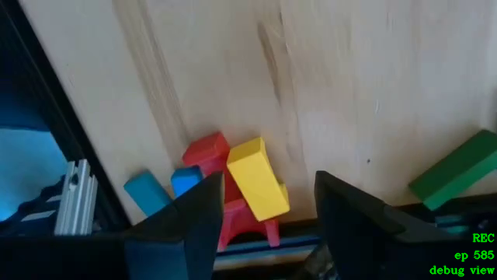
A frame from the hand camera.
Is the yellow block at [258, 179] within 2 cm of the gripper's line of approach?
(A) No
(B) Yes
A
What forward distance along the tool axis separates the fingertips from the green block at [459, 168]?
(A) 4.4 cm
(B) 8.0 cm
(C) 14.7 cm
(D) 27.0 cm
B
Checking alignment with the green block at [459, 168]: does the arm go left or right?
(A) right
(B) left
A
